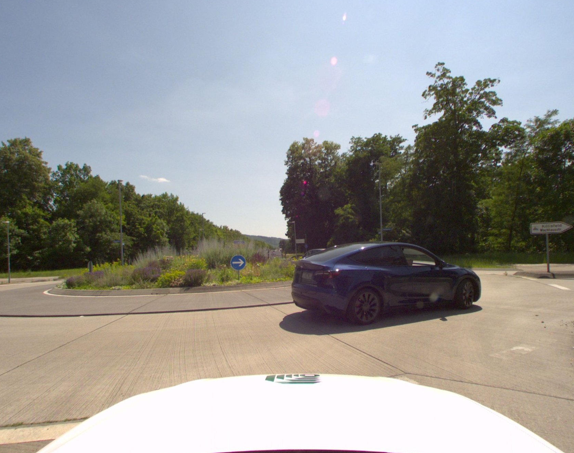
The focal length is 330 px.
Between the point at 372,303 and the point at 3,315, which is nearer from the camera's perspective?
the point at 372,303

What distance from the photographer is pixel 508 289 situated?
10.8 meters

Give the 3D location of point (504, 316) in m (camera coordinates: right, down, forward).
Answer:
(4.44, 1.82, 6.66)

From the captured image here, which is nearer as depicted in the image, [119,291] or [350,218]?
[119,291]

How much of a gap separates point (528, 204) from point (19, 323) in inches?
1463

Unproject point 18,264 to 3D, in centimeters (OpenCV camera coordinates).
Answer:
(-3347, 477, 4128)

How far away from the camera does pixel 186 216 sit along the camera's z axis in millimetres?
76156

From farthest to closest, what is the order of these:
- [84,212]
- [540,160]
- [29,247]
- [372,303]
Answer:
[84,212]
[29,247]
[540,160]
[372,303]

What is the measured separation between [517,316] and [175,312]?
7.46 m

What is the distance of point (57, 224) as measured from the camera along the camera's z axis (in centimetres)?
4107

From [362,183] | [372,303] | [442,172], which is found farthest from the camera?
[362,183]

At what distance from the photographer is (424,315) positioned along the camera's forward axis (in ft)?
22.9

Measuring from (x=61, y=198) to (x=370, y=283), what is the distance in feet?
184

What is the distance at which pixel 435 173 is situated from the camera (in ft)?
116

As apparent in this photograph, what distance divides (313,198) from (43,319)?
55.9 m

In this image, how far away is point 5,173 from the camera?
44.5 m

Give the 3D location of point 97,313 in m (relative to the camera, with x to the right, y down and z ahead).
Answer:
(-4.52, 2.07, 7.82)

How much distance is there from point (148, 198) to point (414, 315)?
70.8m

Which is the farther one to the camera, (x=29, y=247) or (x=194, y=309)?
(x=29, y=247)

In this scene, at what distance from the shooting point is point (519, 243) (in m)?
35.3

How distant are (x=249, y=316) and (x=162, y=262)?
889 cm

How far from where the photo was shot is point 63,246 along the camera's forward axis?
40338 mm

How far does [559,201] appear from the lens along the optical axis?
2753cm
